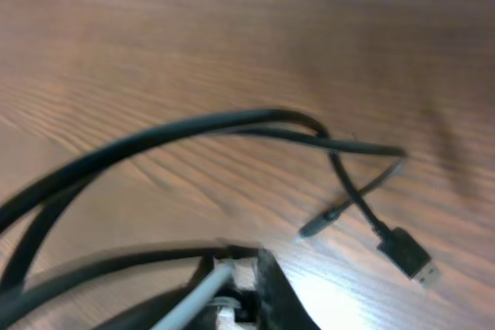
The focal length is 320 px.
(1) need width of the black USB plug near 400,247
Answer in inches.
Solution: About 0.8 inches, judging by the image.
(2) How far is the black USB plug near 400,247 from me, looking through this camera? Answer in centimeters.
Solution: 21.8 centimeters, roughly.
